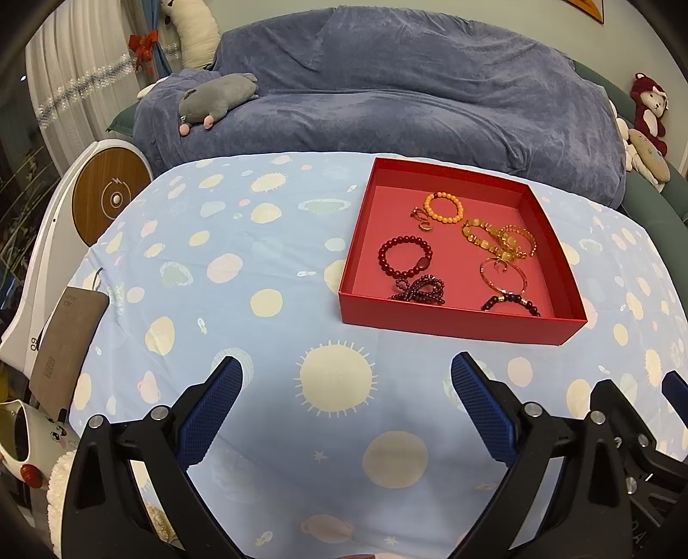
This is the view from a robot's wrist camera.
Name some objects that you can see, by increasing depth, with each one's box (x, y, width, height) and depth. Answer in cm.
1. black bead bracelet: [481, 293, 60, 23], 24.3 cm
2. dark red bead bracelet: [378, 236, 55, 44], 28.0 cm
3. yellow crystal bracelet: [462, 218, 54, 44], 28.0 cm
4. red box: [339, 158, 248, 187], 37.9 cm
5. gray plush toy: [178, 74, 80, 62], 80.3 cm

